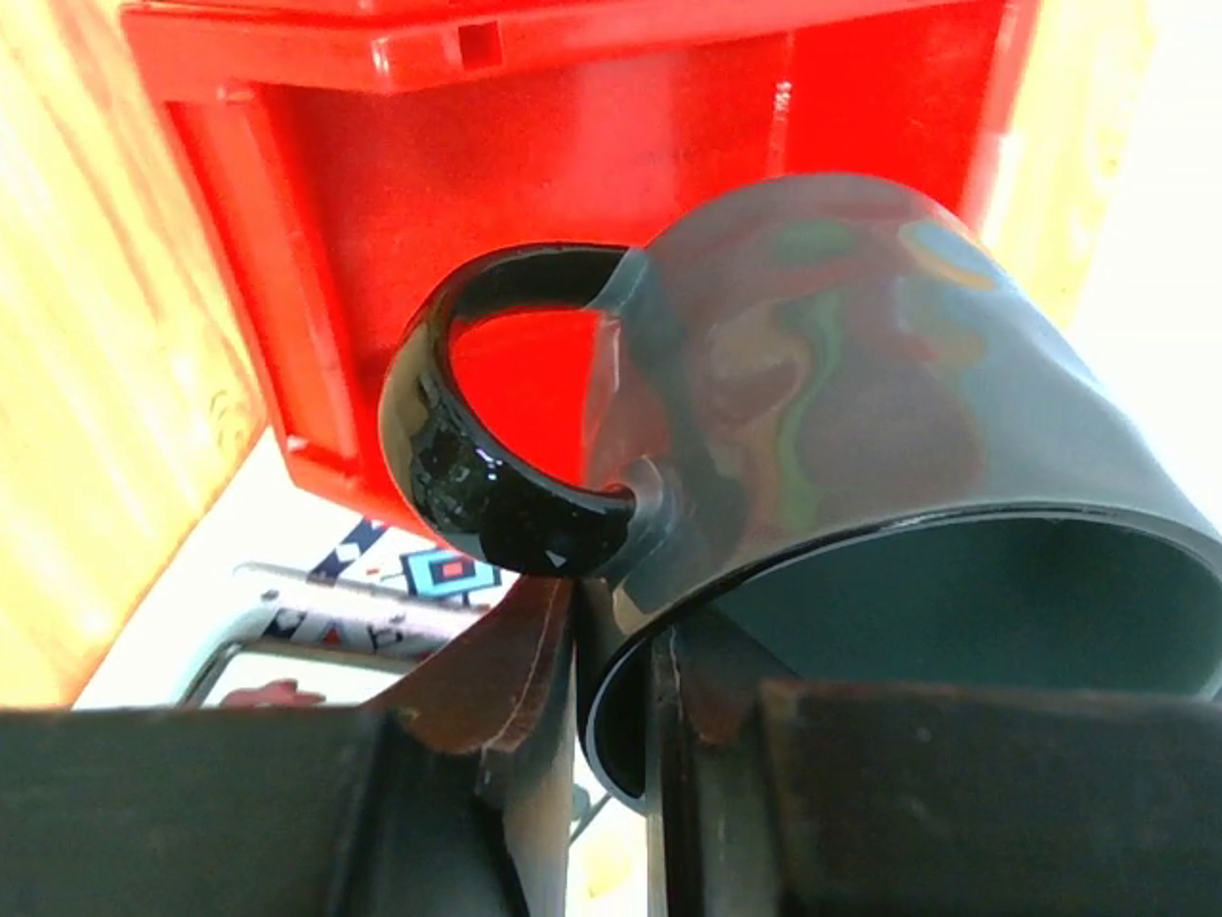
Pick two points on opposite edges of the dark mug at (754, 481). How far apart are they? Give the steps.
Real size ≈ 8.6 cm
Edge pixels: (439, 536), (1127, 417)
Apparent size = √((1127 - 439)² + (536 - 417)²) = 698 px
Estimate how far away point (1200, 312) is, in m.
0.349
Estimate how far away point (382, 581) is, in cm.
29.2
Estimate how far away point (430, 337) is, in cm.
10.0
